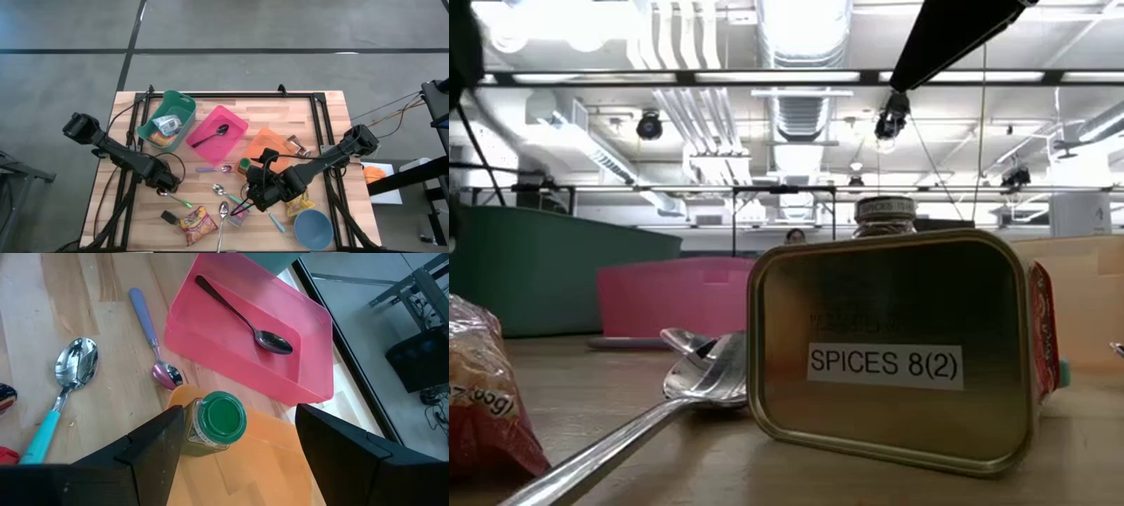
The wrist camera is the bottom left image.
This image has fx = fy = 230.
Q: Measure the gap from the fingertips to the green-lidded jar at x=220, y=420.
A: It measures 79 millimetres.
